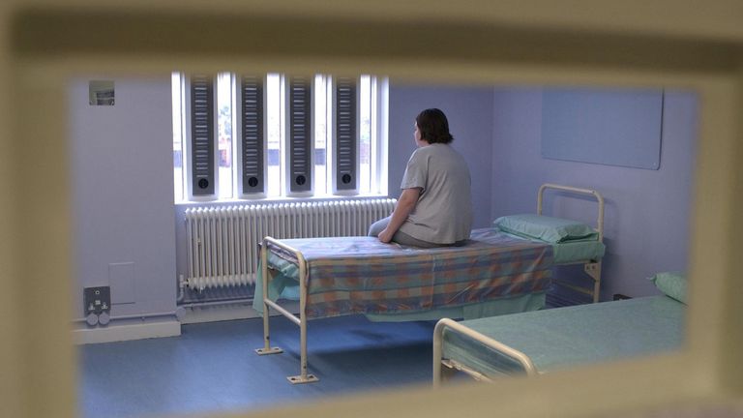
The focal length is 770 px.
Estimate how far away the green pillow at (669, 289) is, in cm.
362.4
